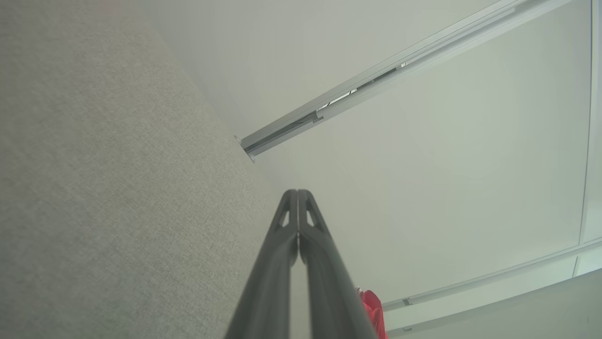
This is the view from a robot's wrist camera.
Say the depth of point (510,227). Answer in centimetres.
I'd estimate 87.1 centimetres.

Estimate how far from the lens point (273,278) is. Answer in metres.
It's about 0.062 metres away.

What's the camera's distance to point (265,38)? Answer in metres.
Maybe 0.579 metres.

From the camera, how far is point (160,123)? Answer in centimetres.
I'd say 24.1 centimetres.

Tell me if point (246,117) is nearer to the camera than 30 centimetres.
No.

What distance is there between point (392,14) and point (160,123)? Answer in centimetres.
Just about 58.5 centimetres.

